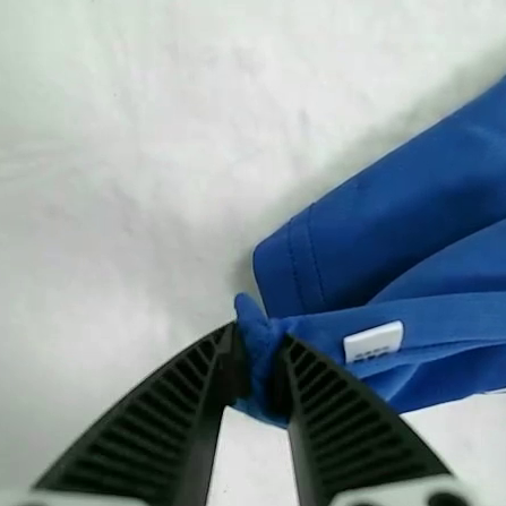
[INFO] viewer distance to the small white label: 14.0 cm.
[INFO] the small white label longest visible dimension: 1.7 cm.
